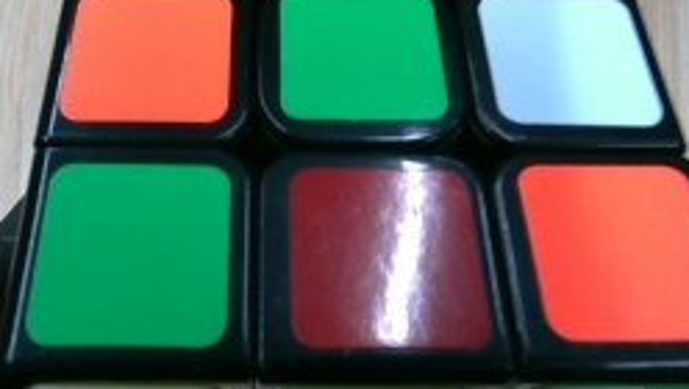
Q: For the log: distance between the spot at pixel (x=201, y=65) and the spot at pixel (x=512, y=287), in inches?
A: Close to 1.7 inches.
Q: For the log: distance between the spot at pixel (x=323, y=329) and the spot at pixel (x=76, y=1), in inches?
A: Close to 2.0 inches.
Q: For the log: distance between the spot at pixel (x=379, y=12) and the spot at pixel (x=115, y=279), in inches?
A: Close to 1.8 inches.
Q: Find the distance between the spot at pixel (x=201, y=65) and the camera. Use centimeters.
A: Roughly 7.1 centimeters from the viewpoint.
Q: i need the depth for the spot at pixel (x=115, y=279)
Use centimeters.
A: Close to 5.9 centimeters.
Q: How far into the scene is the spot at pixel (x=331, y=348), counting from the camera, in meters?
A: Close to 0.058 meters.
